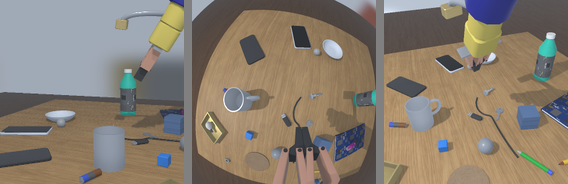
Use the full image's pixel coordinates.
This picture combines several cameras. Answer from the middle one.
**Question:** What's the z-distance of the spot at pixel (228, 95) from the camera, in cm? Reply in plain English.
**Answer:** The spot at pixel (228, 95) appears at a camera distance of 23.3 cm.

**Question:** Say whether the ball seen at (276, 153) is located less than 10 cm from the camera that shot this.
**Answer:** nope

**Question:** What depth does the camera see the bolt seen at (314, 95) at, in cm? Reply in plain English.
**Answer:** The bolt seen at (314, 95) is at a depth of 29.8 cm.

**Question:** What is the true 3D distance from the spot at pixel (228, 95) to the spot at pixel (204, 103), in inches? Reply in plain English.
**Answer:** The distance from the spot at pixel (228, 95) to the spot at pixel (204, 103) is 7.9 in.

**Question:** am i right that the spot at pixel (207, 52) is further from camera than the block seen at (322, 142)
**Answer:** yep

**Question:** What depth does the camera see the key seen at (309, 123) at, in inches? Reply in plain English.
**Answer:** The camera is separated from the key seen at (309, 123) by 11.4 in.

